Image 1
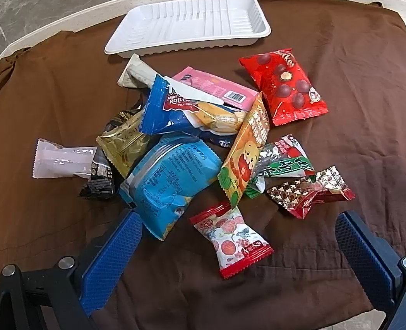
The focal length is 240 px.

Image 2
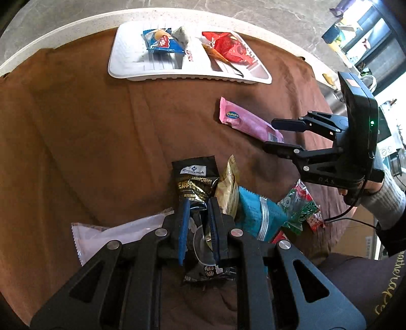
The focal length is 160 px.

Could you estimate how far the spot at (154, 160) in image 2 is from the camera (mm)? About 191 mm.
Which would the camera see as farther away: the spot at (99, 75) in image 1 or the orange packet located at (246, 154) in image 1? The spot at (99, 75) in image 1.
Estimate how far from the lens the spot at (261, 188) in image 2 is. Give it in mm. About 237 mm.
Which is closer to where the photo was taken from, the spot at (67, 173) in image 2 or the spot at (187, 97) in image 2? The spot at (67, 173) in image 2.
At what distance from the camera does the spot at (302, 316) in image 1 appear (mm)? About 186 mm.
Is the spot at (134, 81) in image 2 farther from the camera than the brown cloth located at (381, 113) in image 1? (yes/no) No.
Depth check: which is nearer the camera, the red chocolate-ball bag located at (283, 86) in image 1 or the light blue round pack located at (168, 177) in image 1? The light blue round pack.
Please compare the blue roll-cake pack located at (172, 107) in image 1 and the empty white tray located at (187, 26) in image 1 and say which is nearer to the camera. The blue roll-cake pack.
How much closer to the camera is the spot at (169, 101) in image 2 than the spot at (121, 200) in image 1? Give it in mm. 64 mm.
